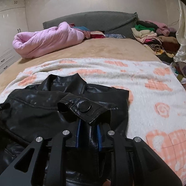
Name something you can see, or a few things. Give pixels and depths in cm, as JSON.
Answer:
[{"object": "round black snap", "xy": [84, 106], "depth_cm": 10.6}, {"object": "grey headboard", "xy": [96, 20], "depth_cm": 133.7}, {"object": "rolled pink duvet", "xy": [46, 40], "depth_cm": 69.1}, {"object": "tan bed", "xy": [103, 48], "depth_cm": 74.0}]

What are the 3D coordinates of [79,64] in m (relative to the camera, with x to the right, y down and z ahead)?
(-0.070, -0.154, 0.445)

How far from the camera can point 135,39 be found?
1.333 meters

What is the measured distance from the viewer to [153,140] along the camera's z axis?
0.497ft

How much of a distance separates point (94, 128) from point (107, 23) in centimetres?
192.7

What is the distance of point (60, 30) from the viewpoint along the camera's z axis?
2.354ft

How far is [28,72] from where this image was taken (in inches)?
18.50

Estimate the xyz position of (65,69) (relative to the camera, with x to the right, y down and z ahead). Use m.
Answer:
(-0.142, -0.125, 0.431)

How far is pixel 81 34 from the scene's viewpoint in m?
1.029

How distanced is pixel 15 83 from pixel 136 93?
63.9 cm

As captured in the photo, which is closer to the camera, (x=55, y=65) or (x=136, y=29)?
(x=55, y=65)

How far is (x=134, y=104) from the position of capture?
245mm

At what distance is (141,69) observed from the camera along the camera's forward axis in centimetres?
40.6

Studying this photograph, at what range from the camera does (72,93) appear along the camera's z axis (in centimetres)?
26.3

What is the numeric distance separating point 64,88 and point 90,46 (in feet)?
2.279

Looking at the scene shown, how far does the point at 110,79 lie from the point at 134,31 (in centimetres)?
160.6

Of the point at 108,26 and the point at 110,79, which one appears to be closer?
the point at 110,79

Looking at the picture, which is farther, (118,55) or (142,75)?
(118,55)
